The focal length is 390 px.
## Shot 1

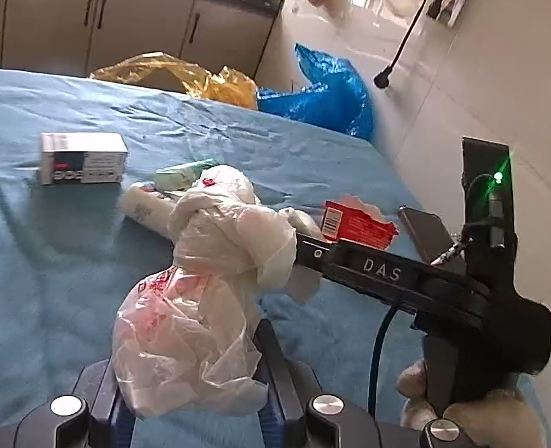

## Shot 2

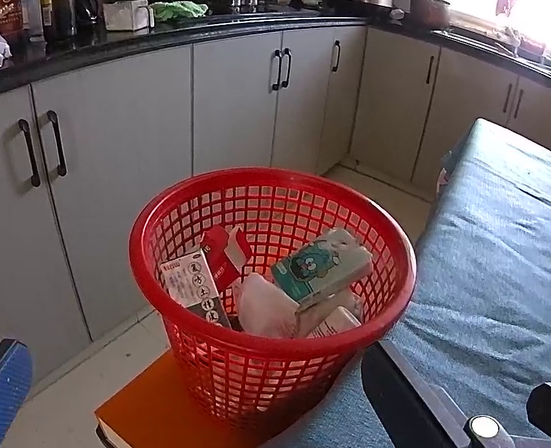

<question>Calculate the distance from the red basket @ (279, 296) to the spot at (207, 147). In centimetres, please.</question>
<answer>76.2 centimetres</answer>
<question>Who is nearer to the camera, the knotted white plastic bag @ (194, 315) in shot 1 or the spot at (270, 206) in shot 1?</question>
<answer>the knotted white plastic bag @ (194, 315) in shot 1</answer>
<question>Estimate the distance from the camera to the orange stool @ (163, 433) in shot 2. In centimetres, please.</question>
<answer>30.6 centimetres</answer>
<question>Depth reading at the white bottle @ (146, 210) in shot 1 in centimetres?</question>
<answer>29.8 centimetres</answer>
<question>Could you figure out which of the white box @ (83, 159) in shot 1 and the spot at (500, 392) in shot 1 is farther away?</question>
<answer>the white box @ (83, 159) in shot 1</answer>
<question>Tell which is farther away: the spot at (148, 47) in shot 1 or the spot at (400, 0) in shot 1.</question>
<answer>the spot at (148, 47) in shot 1</answer>
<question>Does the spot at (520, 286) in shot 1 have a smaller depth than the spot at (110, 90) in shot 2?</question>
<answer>yes</answer>
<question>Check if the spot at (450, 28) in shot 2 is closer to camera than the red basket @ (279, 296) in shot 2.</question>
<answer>no</answer>
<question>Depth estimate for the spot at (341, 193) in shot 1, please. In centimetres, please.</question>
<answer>50.1 centimetres</answer>
